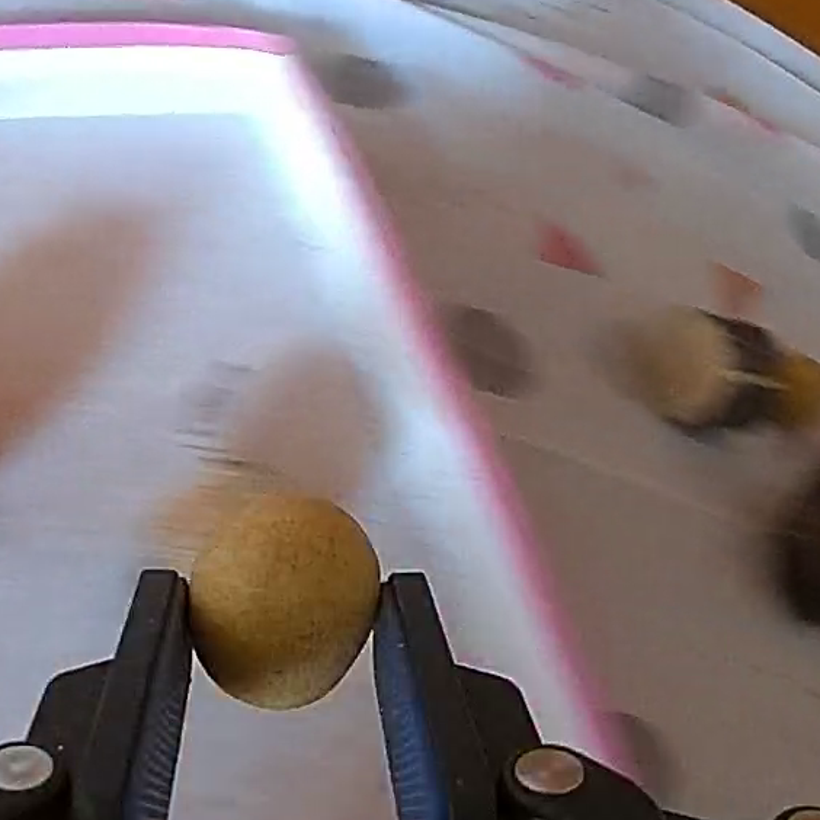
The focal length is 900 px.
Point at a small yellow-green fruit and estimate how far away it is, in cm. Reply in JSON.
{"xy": [288, 580], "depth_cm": 11.0}
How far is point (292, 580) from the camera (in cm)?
11.0
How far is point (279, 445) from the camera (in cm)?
20.9
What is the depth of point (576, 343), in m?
0.264
